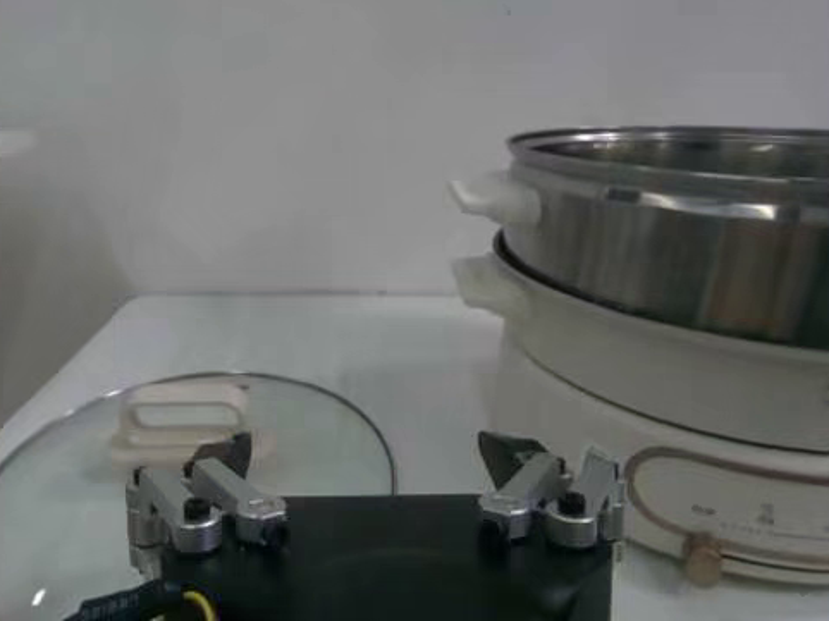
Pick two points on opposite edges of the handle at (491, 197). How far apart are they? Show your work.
Physical size ≈ 5.1 cm
Edge pixels: (453, 197), (539, 197)
Apparent size = 539 - 453 = 86 px
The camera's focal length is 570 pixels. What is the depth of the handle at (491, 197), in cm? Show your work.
Distance from the camera = focal length × physical size / apparent size = 570 × 5.1 / 86 = 33.8 cm
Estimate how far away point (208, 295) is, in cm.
73.1
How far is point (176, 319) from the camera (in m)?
0.66
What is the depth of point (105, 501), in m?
0.38
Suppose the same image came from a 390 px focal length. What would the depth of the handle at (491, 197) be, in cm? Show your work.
Distance from the camera = focal length × physical size / apparent size = 390 × 5.1 / 86 = 23.1 cm
